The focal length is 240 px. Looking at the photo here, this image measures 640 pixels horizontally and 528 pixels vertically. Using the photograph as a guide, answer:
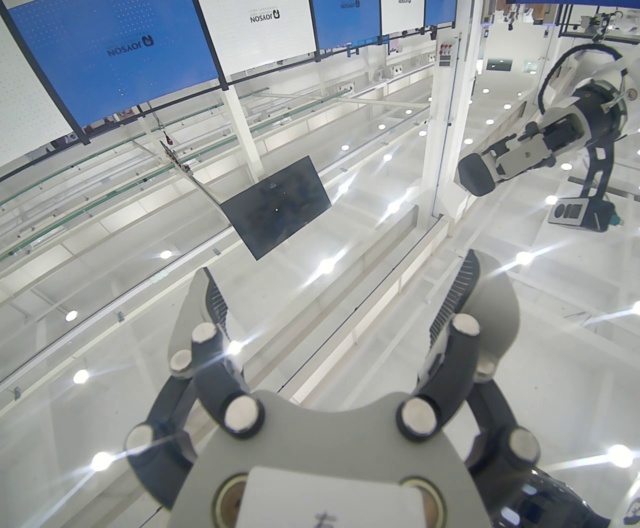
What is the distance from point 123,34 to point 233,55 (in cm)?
98.5

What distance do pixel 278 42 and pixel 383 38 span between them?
2.13 metres

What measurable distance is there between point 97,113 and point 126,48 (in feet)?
2.02

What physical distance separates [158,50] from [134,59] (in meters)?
0.23

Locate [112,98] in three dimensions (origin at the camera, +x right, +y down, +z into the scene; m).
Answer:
(-1.938, -1.411, 1.965)

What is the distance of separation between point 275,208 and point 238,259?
145.63 inches

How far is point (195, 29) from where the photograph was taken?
6.888 ft

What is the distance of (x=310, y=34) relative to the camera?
2.78m

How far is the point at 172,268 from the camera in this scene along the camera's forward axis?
3.70m

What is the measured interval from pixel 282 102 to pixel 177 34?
5119 millimetres

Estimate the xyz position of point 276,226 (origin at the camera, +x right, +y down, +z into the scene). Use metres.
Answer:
(-0.641, -0.364, 3.129)

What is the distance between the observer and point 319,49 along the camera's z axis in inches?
116.62

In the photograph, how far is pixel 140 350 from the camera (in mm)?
4356

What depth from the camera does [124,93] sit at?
2009 mm

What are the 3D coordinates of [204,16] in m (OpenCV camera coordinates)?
(-1.166, -2.267, 2.082)

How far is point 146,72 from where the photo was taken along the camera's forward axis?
203.7 centimetres

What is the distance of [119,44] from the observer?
5.965 ft

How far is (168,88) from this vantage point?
7.240 ft
